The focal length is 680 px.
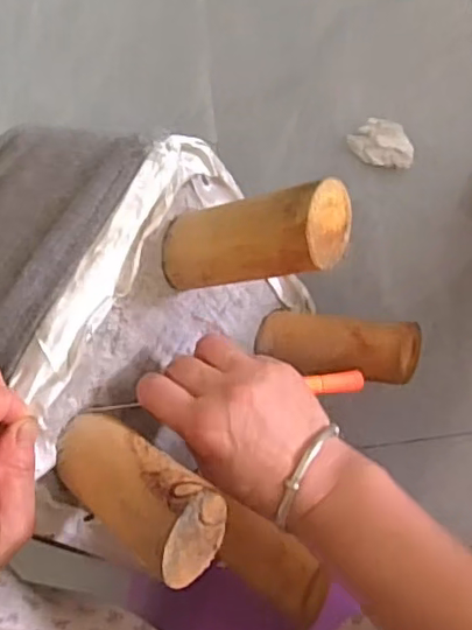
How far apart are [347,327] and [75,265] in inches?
8.51

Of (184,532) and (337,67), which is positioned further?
(337,67)

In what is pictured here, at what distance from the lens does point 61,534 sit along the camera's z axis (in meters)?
0.403

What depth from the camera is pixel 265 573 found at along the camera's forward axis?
0.453 metres

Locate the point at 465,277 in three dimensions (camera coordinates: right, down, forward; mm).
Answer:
(224, -37, 659)

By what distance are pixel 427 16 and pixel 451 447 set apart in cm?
42.0

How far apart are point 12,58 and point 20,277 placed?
37.2 centimetres

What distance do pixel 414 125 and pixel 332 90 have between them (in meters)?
0.084

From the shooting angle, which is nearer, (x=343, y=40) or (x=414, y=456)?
(x=343, y=40)

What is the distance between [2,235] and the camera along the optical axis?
415 mm

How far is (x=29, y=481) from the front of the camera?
1.141 ft

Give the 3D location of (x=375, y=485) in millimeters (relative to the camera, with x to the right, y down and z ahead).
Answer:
(72, 88, 350)

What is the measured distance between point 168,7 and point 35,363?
0.422 meters

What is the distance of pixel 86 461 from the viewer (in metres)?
0.357

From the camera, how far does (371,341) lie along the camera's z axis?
1.647ft

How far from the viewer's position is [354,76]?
2.078 feet

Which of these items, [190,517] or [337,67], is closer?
[190,517]

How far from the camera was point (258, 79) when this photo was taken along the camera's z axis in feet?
2.092

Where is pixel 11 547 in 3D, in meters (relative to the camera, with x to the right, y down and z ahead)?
(-0.112, 0.116, 0.342)

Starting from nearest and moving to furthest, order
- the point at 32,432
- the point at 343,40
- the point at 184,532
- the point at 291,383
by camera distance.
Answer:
the point at 184,532, the point at 32,432, the point at 291,383, the point at 343,40

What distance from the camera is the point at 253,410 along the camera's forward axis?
0.362 metres

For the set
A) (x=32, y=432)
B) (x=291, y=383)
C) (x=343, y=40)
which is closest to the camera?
(x=32, y=432)

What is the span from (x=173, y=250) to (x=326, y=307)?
27.5 centimetres
